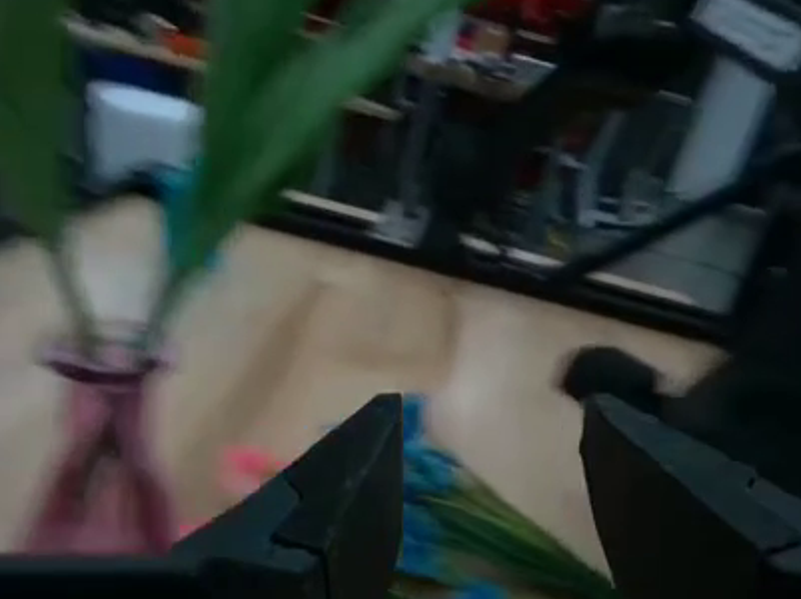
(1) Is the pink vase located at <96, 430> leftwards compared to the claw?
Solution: Yes.
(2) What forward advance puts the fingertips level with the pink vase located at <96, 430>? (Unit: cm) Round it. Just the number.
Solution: 6
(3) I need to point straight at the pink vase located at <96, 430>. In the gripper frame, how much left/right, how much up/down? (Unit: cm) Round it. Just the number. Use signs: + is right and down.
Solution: (-11, 4)
